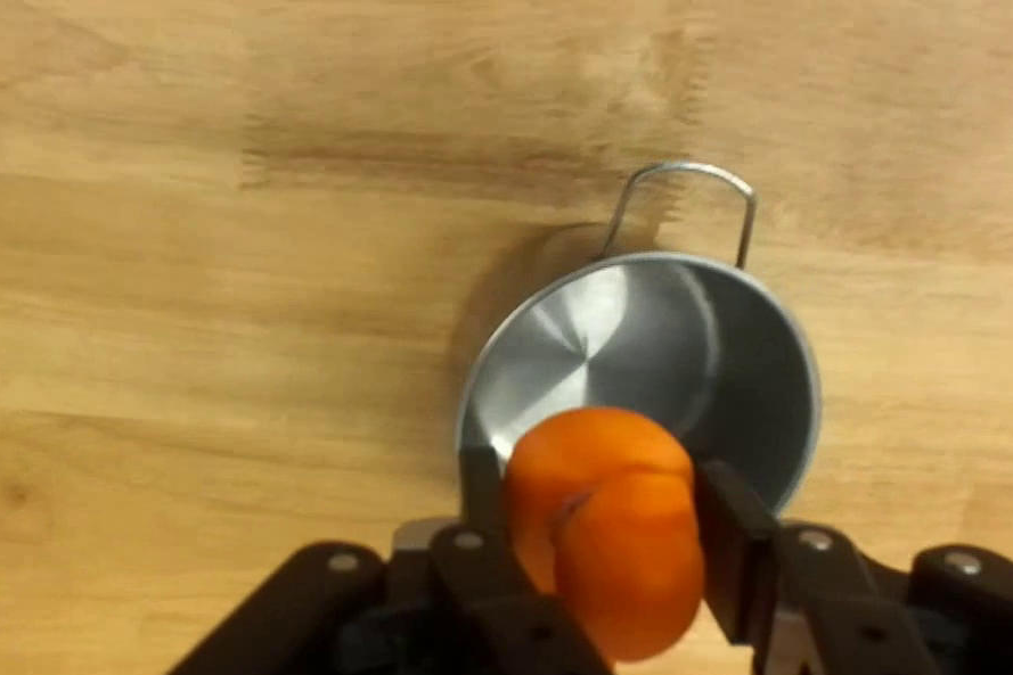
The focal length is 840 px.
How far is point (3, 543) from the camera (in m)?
0.30
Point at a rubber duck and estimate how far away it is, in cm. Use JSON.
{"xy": [618, 541], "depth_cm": 14.2}
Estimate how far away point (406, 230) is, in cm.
26.4
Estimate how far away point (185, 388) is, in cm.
28.1
